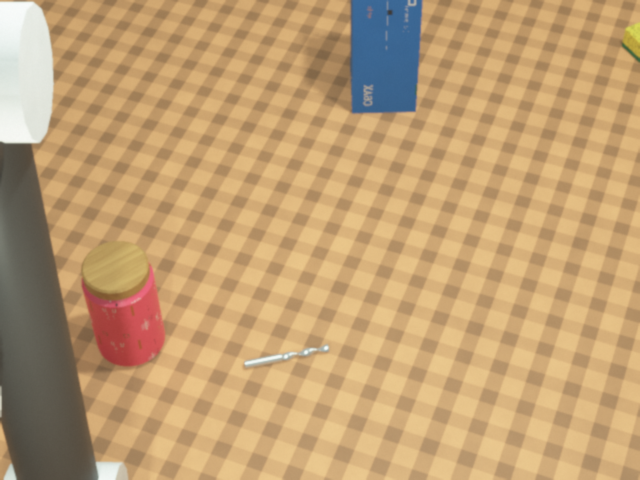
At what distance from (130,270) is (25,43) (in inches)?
18.87

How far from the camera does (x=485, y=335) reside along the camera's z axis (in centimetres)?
127.0

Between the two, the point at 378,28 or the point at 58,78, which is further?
the point at 58,78

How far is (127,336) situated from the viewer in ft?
3.958

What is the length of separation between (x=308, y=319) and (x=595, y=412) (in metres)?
0.301

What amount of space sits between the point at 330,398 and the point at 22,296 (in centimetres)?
46.7

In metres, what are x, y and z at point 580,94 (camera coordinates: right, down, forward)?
(0.310, -0.173, 1.490)

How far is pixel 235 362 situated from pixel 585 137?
49.8cm

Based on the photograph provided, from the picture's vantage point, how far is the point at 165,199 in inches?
54.89

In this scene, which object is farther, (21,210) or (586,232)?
(586,232)

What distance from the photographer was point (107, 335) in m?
1.209

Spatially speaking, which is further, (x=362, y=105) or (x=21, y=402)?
(x=362, y=105)

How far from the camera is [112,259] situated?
1.180m

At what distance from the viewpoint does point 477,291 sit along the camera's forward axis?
1306 millimetres

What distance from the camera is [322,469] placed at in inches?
46.26

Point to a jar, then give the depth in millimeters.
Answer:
(123, 303), 1170 millimeters

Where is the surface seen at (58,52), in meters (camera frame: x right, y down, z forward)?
(-0.324, -0.233, 1.552)

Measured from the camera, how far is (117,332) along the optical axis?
120.0cm
